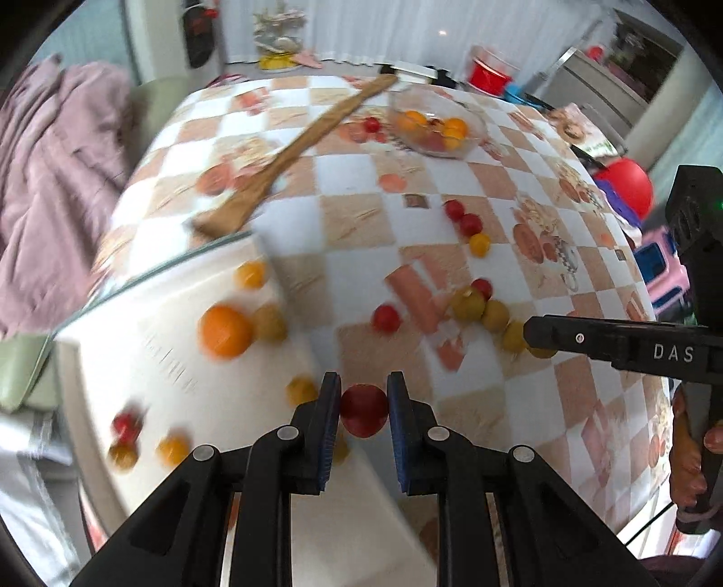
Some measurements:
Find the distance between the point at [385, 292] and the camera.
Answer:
21.9 cm
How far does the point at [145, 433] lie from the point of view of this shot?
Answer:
14.0 cm
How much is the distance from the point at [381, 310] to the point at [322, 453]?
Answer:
13.2 cm
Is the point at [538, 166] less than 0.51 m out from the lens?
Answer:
yep
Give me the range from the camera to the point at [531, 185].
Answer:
31.4 cm
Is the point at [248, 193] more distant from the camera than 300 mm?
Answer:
nope
